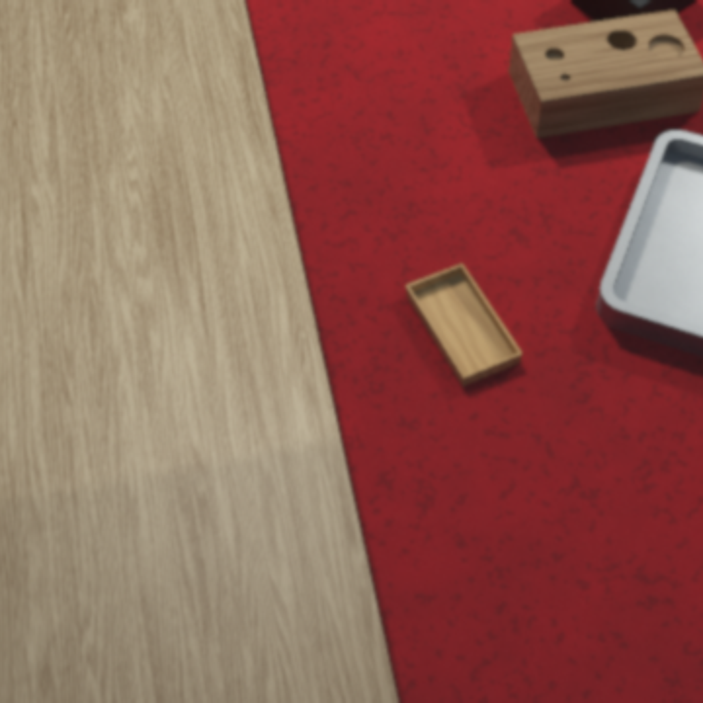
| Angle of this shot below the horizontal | 55° |
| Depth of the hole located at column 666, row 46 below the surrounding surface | 0.5 cm |
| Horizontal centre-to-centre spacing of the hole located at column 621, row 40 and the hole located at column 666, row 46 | 3.5 cm |
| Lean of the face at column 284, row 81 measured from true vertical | 90° |
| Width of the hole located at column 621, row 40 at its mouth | 2.4 cm |
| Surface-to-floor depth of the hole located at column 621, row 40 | 1.8 cm |
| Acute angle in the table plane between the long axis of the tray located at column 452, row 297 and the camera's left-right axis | 65° |
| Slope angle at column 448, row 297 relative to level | 0° |
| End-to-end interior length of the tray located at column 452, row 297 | 8.2 cm |
